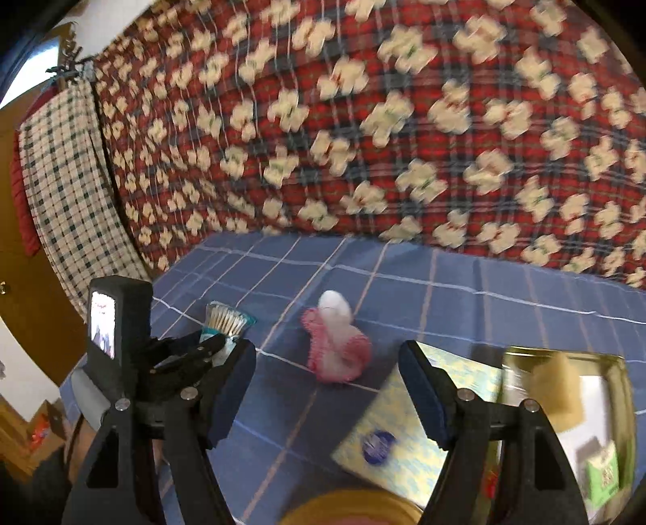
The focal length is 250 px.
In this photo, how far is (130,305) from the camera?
129mm

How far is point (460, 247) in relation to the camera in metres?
0.392

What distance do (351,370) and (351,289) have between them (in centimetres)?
14.7

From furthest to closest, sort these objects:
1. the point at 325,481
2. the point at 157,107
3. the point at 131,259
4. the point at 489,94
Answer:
1. the point at 131,259
2. the point at 157,107
3. the point at 489,94
4. the point at 325,481

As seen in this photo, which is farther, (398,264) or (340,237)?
(340,237)

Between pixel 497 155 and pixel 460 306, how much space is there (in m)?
0.227

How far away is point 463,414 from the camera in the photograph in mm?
62

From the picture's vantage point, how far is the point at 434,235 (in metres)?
0.396

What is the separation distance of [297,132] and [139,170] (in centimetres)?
62.4

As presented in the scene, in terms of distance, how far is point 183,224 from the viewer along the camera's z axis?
2.187 feet

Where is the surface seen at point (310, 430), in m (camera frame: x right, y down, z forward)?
(-0.015, 0.145, 0.204)

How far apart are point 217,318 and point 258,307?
0.066 m

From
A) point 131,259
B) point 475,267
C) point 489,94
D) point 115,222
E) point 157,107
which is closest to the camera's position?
point 489,94

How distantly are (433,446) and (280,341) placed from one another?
0.700 ft

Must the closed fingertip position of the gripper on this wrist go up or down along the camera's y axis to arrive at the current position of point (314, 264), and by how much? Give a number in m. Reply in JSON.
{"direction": "up", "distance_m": 0.059}

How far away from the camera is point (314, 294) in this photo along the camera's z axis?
0.358 meters

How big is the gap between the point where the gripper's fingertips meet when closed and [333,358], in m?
0.108

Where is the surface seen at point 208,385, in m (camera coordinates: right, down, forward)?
(-0.041, 0.038, 0.075)

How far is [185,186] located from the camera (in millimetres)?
570

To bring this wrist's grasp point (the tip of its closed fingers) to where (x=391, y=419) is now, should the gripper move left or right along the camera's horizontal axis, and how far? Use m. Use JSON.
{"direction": "right", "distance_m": 0.046}

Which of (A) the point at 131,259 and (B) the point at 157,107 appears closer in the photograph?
(B) the point at 157,107

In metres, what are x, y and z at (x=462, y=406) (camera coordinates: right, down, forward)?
(0.045, 0.042, 0.064)

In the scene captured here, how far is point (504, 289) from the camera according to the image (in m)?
0.305

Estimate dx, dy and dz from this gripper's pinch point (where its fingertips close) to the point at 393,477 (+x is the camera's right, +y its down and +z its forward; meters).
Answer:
(0.043, 0.095, -0.009)

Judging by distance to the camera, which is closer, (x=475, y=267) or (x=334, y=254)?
(x=475, y=267)

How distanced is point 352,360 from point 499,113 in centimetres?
37.0

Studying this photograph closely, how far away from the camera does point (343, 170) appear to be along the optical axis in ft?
1.215
